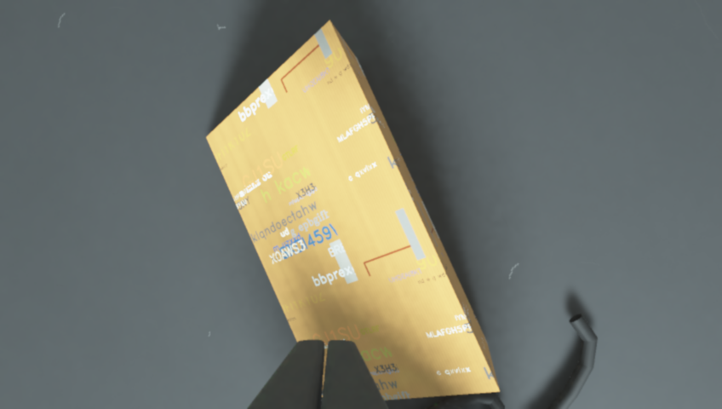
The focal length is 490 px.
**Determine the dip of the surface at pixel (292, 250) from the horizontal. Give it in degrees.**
33

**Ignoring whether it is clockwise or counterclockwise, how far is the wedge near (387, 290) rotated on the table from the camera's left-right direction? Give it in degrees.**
65

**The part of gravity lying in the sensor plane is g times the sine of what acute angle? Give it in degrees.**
10

